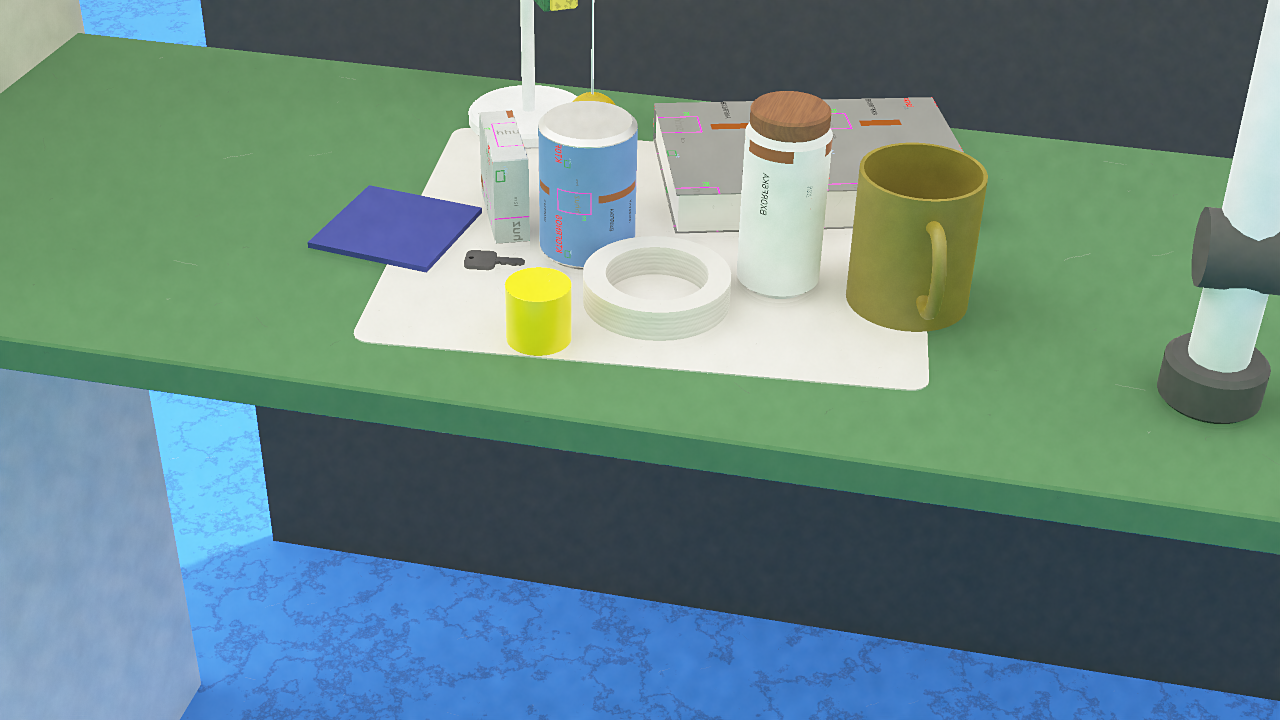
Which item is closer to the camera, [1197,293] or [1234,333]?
[1234,333]

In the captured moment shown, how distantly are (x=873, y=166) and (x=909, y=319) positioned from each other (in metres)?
0.12

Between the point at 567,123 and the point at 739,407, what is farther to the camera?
the point at 567,123

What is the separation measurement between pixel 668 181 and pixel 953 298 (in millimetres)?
283

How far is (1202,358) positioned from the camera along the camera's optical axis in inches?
42.92

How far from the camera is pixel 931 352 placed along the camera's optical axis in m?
1.16

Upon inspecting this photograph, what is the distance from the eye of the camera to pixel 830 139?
1.16 m

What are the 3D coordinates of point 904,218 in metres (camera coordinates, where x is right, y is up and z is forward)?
(0.184, 0.098, 1.134)

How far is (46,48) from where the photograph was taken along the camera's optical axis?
1.55 meters

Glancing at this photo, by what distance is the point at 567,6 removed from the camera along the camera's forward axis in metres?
1.54

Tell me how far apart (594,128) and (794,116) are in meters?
0.15

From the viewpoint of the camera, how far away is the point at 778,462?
3.513ft

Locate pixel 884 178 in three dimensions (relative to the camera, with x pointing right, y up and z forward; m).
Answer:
(0.181, 0.134, 1.205)

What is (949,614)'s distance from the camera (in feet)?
7.12

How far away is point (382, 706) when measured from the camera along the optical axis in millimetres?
2091

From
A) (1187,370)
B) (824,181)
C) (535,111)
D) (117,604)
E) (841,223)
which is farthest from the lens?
(117,604)

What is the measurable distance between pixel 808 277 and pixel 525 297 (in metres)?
0.22
